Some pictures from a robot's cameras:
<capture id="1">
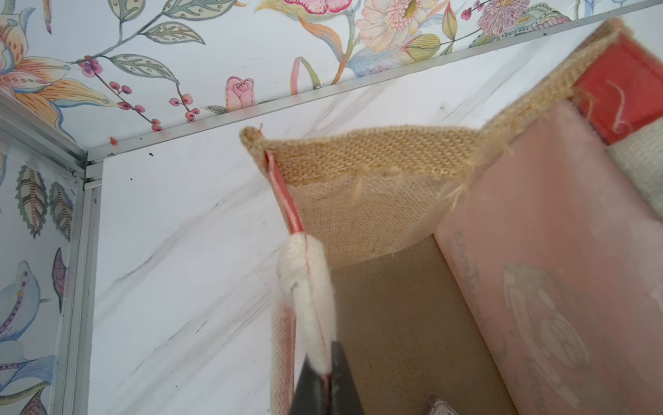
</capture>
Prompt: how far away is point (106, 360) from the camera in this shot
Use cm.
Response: 29.2 centimetres

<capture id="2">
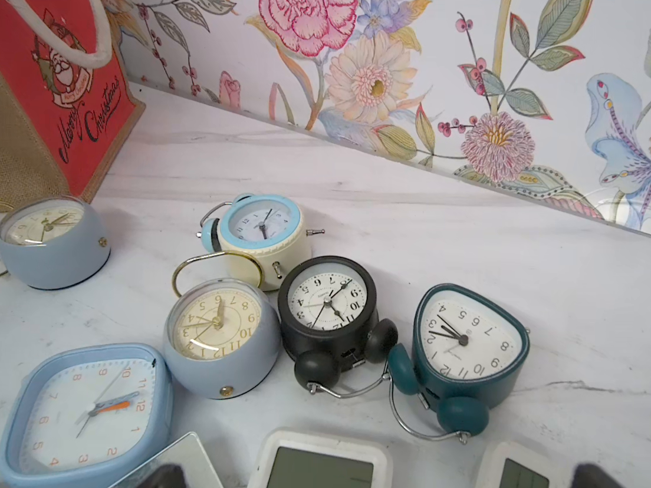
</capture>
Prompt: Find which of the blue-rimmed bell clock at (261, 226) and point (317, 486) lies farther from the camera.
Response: the blue-rimmed bell clock at (261, 226)

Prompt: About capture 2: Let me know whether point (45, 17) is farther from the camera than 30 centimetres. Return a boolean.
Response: true

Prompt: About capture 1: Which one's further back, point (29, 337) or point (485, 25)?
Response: point (485, 25)

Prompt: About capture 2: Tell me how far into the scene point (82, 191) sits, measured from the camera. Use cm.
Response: 53.1 centimetres

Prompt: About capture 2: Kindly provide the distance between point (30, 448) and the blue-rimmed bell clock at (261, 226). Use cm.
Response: 22.1 centimetres

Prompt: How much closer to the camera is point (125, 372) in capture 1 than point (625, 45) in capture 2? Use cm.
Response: 8.0 centimetres

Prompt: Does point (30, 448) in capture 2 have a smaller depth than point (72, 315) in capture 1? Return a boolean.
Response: true

